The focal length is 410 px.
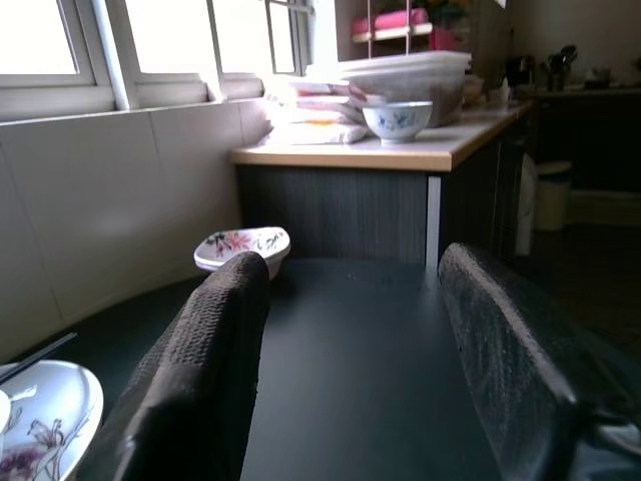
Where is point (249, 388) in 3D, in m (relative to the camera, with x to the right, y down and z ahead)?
(-0.013, 0.029, 0.077)

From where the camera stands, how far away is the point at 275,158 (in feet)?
2.336

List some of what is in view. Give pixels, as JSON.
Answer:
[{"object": "small flowered bowl", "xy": [241, 248]}]

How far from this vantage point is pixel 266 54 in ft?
3.032

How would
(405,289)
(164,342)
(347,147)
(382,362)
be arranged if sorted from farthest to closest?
1. (347,147)
2. (405,289)
3. (382,362)
4. (164,342)

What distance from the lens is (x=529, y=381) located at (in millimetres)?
61

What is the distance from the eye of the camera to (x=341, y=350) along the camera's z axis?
1.394 feet

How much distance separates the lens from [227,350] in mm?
65

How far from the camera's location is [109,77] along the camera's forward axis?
63.9 cm

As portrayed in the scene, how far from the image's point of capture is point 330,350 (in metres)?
0.426

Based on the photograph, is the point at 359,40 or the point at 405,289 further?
the point at 359,40

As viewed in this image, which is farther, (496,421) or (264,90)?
(264,90)

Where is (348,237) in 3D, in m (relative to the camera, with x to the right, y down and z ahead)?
(0.047, 0.004, 0.692)

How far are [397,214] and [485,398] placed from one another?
56.1 cm

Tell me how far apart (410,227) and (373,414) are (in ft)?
1.117

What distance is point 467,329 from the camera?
3.34 inches

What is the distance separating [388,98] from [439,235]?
38.8 centimetres

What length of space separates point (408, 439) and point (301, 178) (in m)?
0.483
